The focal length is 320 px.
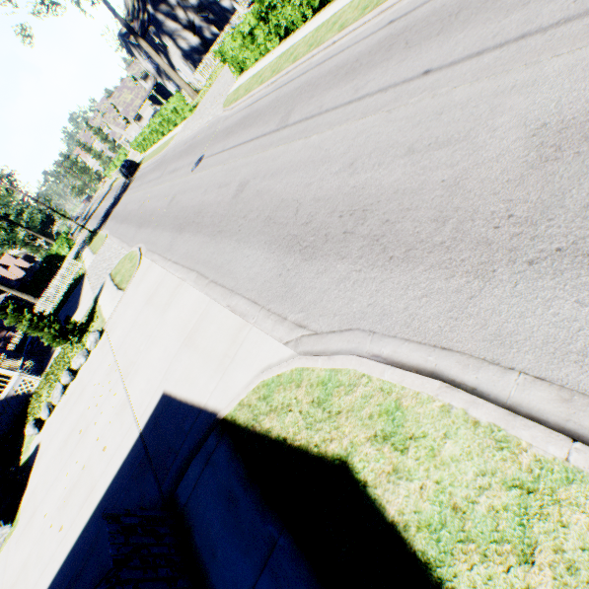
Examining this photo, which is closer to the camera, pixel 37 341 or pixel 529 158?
pixel 529 158

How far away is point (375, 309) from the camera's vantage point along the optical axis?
4.01m

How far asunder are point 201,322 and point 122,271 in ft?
34.8

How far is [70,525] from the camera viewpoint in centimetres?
689

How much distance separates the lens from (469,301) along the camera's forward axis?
326cm

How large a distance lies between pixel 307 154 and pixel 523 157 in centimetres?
500

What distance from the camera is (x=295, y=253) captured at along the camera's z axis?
5.91 m

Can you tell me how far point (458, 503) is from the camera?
2443 mm

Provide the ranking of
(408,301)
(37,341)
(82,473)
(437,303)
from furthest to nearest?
(37,341) > (82,473) > (408,301) > (437,303)

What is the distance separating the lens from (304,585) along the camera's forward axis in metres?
2.94

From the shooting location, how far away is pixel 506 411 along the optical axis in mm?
2509

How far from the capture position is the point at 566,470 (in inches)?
83.7

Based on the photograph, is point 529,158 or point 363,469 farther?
point 529,158

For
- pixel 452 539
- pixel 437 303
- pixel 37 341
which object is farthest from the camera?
pixel 37 341

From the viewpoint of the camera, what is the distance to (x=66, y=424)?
411 inches

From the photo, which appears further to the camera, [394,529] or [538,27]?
[538,27]

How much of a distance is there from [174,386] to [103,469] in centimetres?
275

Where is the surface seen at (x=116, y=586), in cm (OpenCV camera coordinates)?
(-183, 302, 327)

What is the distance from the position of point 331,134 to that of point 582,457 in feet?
23.4

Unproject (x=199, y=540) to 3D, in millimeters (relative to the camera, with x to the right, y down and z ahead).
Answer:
(-1220, 3167, 4074)

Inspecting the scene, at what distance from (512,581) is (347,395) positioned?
190 centimetres

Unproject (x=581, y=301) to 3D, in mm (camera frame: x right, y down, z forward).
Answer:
(2402, 58, 2606)

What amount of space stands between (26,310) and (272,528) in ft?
49.5
